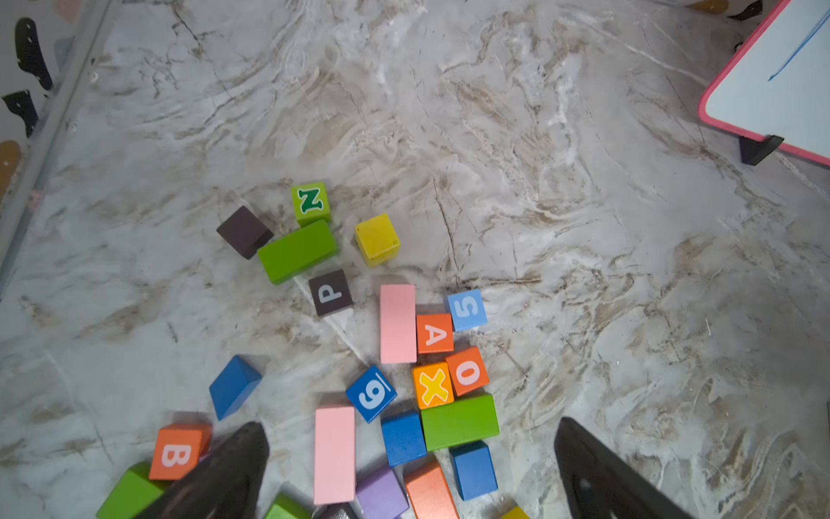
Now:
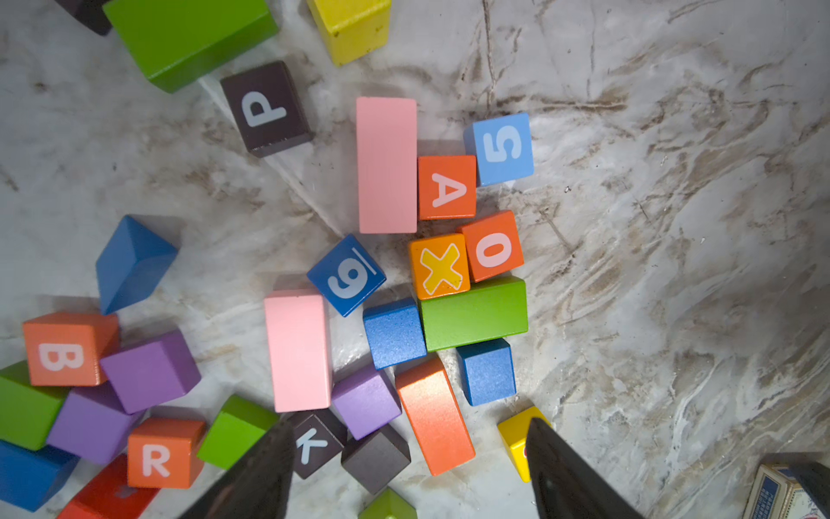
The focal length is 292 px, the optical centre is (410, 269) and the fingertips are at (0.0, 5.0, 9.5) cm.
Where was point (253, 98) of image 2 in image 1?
[324, 288]
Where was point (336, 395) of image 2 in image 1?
[359, 490]
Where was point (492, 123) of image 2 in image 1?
[458, 295]
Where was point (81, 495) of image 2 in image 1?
out of view
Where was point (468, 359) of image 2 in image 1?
[457, 459]
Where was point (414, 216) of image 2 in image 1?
[415, 352]
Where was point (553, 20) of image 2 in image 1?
[489, 239]
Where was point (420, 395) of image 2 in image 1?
[423, 490]
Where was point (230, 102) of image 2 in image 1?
[312, 290]
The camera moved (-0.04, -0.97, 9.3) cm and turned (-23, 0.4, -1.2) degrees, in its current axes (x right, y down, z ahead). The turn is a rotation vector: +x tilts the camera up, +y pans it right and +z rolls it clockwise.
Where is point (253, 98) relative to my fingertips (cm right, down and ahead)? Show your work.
In image 1: (324, 288)
Lens distortion: small, but non-square pixels can throw off triangulation
Estimated depth: about 13.0 cm
Right of the camera: about -7.0 cm
Down from the camera: about -7.2 cm
Offset = (right, down, depth) - fingertips = (-7.0, -7.2, 13.0) - (0.0, 5.0, 9.5) = (-7.0, -12.2, 3.5) cm
Between the fingers? no
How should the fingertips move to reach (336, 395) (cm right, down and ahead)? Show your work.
In image 1: (359, 490)
Lens distortion: small, but non-square pixels can throw off triangulation
Estimated depth: about 15.8 cm
Right of the camera: about -4.0 cm
Down from the camera: about 6.3 cm
Offset = (right, down, depth) - fingertips = (-4.0, 6.3, 15.8) - (0.0, 5.0, 9.5) = (-4.0, 1.3, 6.3) cm
Between the fingers? no
